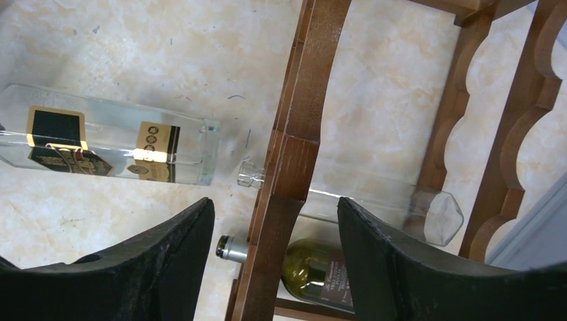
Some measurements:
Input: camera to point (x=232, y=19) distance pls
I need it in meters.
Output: 0.358 meters.
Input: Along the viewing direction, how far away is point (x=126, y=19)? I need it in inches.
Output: 13.8 inches.
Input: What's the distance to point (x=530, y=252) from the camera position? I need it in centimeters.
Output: 42.8 centimeters.
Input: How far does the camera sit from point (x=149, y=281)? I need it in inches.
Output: 2.9 inches.
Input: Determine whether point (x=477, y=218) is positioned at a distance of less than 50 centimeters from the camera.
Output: Yes.
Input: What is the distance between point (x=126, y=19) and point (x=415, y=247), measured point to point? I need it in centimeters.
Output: 40.6 centimeters.
